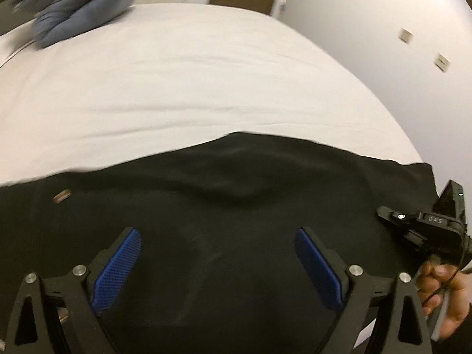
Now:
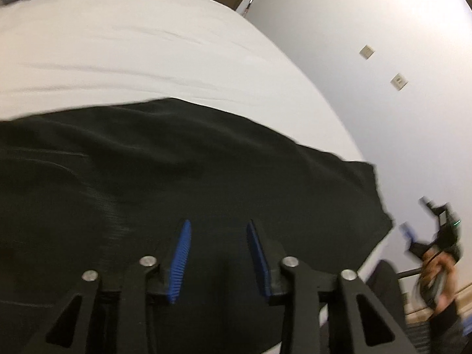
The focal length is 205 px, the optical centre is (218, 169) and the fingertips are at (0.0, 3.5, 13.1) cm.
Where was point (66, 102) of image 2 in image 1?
[139, 146]
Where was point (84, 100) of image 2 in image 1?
[155, 143]
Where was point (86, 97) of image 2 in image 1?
[156, 139]
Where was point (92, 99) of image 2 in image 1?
[162, 142]
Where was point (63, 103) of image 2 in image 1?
[136, 148]
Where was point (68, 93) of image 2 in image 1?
[137, 136]
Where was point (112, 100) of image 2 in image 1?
[183, 142]
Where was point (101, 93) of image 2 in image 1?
[168, 133]
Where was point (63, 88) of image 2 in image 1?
[131, 131]
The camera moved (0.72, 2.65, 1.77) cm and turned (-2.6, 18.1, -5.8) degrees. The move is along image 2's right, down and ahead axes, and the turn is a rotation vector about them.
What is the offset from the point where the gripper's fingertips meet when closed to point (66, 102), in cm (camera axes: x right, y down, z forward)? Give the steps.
Same point in image 1: (139, 146)
Lens distortion: too large to triangulate
Depth by eye ~ 18.4 cm
Right of the camera ~ -18.0 cm
Down from the camera ~ -7.9 cm
Offset = (right, down, depth) - fingertips = (-18.0, -7.9, 18.4) - (0.0, 3.5, 13.1) = (-18.0, -11.4, 5.3) cm
Between the fingers? no
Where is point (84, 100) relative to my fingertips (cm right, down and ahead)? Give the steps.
Same point in image 1: (155, 143)
Lens distortion: too large to triangulate
Depth by eye ~ 19.7 cm
Right of the camera ~ -16.1 cm
Down from the camera ~ -8.2 cm
Offset = (right, down, depth) - fingertips = (-16.1, -8.2, 19.7) - (0.0, 3.5, 13.1) = (-16.1, -11.7, 6.6) cm
Between the fingers? no
